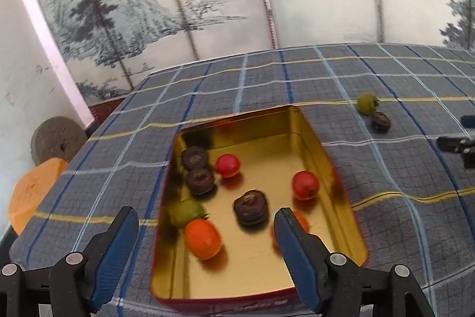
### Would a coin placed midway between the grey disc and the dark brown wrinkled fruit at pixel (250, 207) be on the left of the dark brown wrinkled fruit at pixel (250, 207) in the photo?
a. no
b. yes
b

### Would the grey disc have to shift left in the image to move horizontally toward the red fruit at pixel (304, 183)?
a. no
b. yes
a

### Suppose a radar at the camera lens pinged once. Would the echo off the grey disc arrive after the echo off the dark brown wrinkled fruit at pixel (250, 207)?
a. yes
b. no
a

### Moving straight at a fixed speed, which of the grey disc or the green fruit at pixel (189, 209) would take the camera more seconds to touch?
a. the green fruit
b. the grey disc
b

